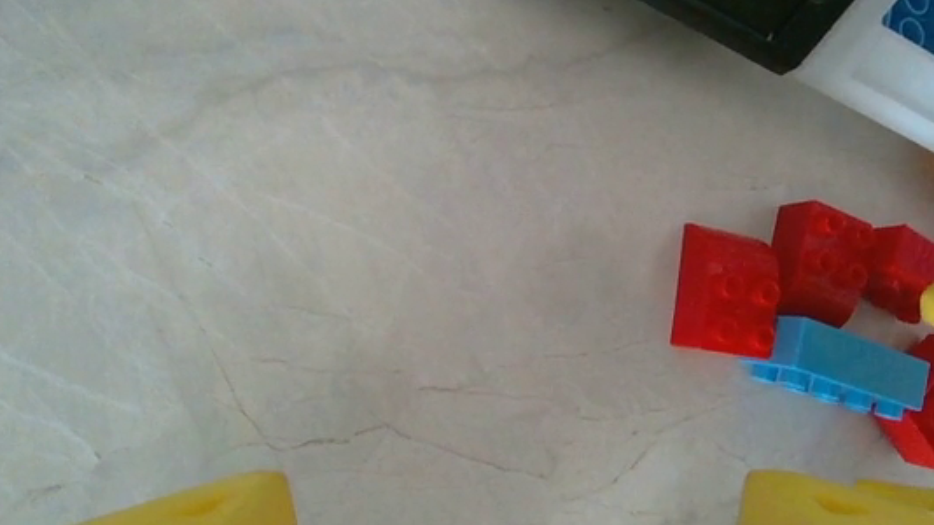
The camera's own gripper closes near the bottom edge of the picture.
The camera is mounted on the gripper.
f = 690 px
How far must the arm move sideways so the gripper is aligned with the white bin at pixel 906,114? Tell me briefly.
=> Estimate: 14.8 cm to the right.
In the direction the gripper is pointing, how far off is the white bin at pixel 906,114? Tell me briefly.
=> 18.3 cm in the pointing direction.
